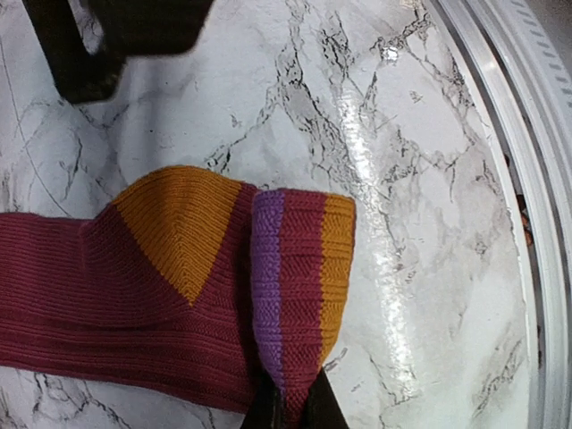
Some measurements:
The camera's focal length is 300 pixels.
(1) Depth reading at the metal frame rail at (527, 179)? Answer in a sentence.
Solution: It's about 12.6 cm away.
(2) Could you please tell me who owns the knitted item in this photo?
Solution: I'm sorry, but the photo doesn't show who owns it.
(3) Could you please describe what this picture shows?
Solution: A maroon sock with a mustard heel and a purple, maroon and mustard striped part lies on a marble-patterned table with a ridged metallic edge, with dark gripper parts at the bottom of the view.
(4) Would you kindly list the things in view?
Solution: A sock, a marble-patterned table with a metallic edge, dark gripper parts, and a blurry black object.
